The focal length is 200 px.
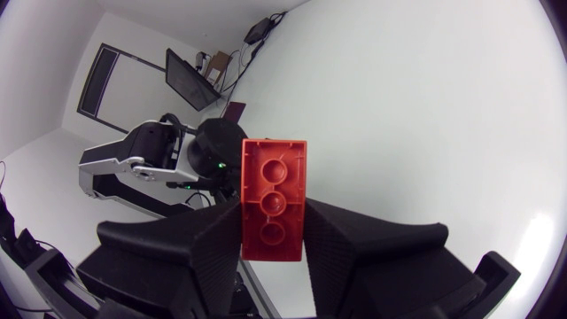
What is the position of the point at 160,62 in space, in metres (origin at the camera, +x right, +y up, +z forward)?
(-1.493, 1.123, 2.134)

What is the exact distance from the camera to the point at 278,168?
0.106 meters

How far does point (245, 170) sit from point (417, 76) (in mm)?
294

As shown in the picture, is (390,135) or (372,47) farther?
(372,47)

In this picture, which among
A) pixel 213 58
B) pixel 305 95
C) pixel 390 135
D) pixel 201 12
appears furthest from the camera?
pixel 213 58

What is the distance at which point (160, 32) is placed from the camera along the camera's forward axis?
1.980 meters

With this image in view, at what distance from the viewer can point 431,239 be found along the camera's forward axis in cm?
3.7

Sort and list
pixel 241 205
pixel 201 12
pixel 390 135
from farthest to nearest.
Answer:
pixel 201 12
pixel 390 135
pixel 241 205

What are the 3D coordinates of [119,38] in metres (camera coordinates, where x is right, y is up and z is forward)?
(-2.082, 1.468, 1.756)

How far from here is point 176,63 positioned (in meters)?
0.861

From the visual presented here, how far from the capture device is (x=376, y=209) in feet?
0.784

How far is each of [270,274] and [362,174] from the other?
0.861 feet

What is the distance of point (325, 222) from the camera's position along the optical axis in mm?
68

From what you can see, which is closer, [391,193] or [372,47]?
[391,193]

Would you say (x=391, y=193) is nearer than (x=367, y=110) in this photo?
Yes

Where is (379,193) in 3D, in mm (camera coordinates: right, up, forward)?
(140, -60, 243)

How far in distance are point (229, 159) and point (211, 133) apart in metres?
0.034

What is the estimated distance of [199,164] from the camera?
0.216 meters

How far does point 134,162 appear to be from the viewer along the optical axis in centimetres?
20.2

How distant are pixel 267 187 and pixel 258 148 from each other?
2.1 centimetres

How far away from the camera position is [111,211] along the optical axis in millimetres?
1433

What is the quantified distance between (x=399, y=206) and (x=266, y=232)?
0.194m

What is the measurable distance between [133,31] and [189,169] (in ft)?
9.412
